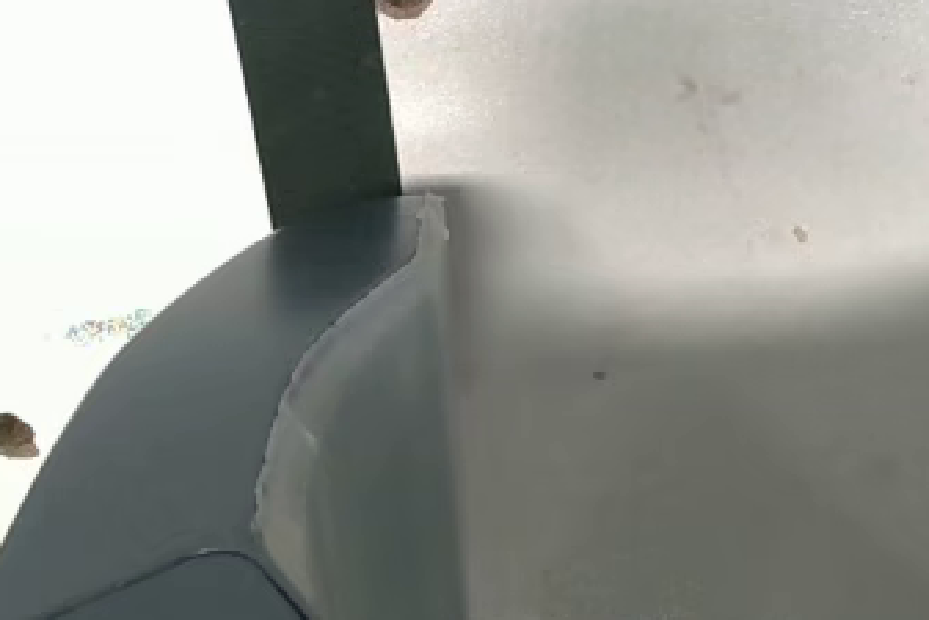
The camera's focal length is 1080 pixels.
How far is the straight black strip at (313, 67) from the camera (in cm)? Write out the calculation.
Actual size ≈ 1.9 cm
Edge pixels: (244, 77), (380, 59)
Size in the image = √((380 - 244)² + (77 - 59)²) = 137 px
Distance = focal length · actual size / size in the image = 1080 · 1.9 / 137 = 15.0 cm
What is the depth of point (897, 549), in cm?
16.8
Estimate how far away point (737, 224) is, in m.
0.150
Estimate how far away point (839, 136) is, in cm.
14.3
